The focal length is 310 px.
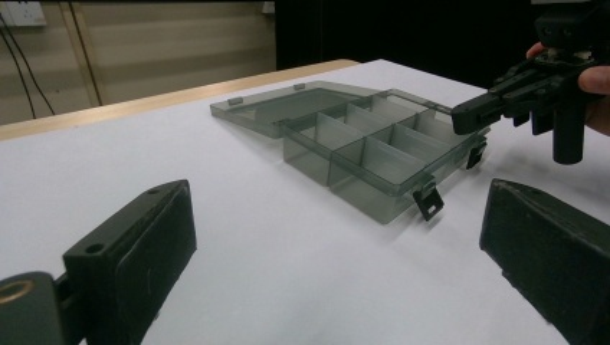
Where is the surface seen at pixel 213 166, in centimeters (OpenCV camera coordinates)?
(-8.8, -0.7, 30.1)

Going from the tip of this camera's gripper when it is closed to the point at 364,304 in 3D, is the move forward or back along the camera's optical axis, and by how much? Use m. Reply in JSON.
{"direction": "forward", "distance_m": 0.077}

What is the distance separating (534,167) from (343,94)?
10.60 inches

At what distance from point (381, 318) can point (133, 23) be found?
5.138 ft

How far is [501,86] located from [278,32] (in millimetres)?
1332

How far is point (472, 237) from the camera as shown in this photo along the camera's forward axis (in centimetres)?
24.6

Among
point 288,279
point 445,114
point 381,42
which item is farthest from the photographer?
point 381,42

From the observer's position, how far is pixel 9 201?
0.24 m

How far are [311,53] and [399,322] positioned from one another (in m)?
1.51

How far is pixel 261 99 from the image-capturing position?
429 mm

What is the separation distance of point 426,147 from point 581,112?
144 millimetres

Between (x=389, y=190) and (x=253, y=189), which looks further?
(x=253, y=189)

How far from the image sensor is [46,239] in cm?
21.2

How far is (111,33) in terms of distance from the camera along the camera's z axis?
4.207ft

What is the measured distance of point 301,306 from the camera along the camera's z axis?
186 millimetres

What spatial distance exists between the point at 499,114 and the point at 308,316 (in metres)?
0.23

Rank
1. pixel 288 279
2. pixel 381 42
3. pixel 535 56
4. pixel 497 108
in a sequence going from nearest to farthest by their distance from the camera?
pixel 288 279
pixel 497 108
pixel 535 56
pixel 381 42

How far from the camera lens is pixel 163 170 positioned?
0.29m

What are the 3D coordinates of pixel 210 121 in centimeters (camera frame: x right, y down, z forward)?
(-11.5, -6.3, 37.9)

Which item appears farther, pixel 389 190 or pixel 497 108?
pixel 497 108

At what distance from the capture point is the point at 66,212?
0.23m

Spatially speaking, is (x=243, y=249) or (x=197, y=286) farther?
(x=243, y=249)

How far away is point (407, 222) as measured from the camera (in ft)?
0.84

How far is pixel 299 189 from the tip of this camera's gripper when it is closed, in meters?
0.17

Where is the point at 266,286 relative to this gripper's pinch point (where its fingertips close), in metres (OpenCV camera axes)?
(-0.034, 0.064, 0.081)

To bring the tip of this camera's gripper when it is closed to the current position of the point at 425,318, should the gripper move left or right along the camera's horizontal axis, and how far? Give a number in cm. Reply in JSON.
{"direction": "right", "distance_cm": 6.2}

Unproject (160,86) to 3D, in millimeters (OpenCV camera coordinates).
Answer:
(-715, -426, 1536)
